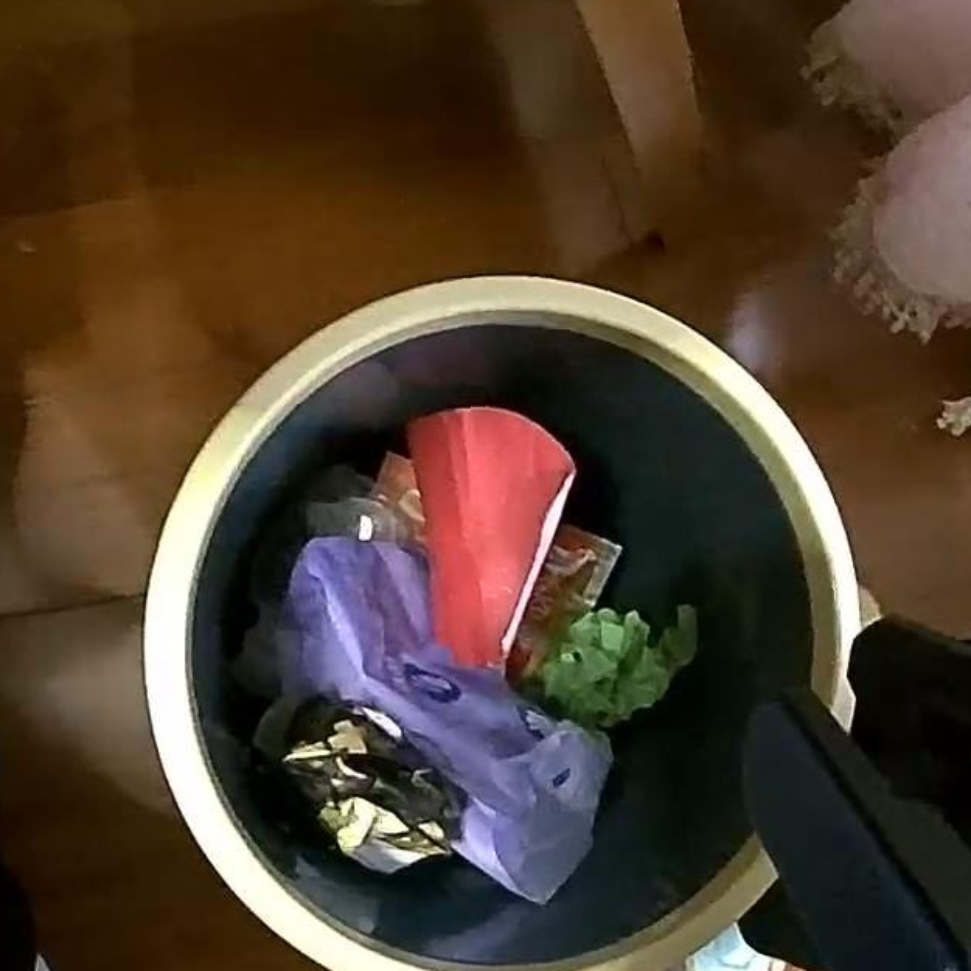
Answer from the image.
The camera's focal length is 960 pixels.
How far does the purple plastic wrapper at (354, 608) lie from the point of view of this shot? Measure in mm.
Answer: Close to 345 millimetres.
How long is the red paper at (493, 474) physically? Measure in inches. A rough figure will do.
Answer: Around 3 inches, longest side.
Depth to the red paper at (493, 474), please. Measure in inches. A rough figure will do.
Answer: It's roughly 12 inches from the lens.
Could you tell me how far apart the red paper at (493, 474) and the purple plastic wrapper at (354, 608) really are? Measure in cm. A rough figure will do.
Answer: They're about 7 centimetres apart.
